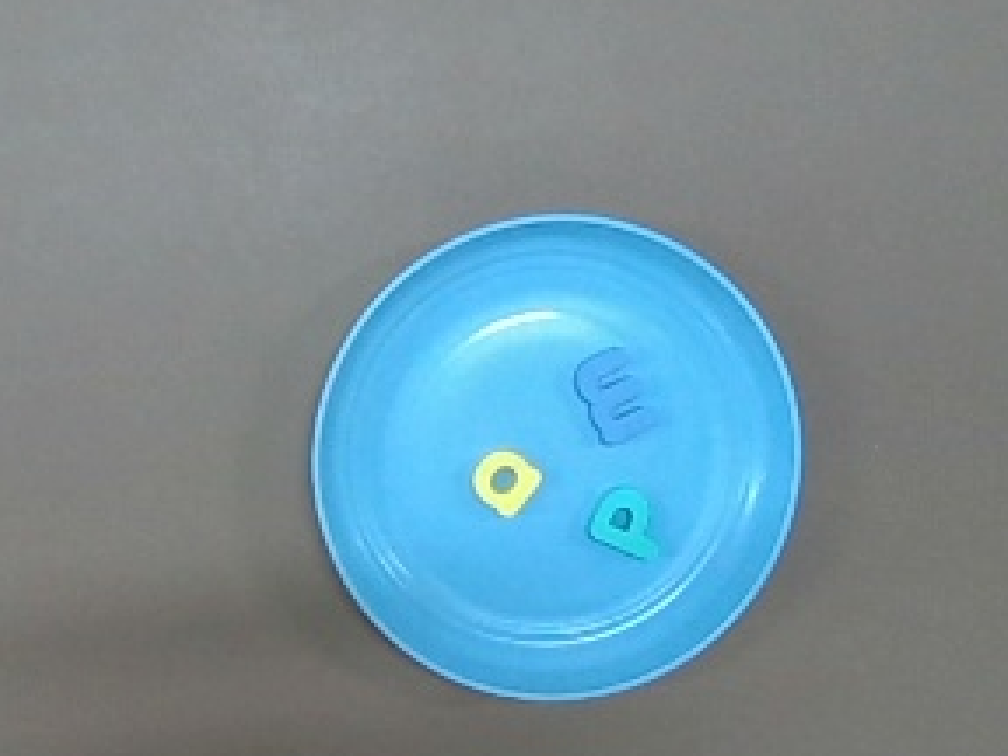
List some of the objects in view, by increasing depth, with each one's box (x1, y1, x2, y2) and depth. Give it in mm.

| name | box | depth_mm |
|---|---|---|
| yellow letter | [472, 448, 546, 518] | 564 |
| blue plate | [312, 217, 802, 700] | 564 |

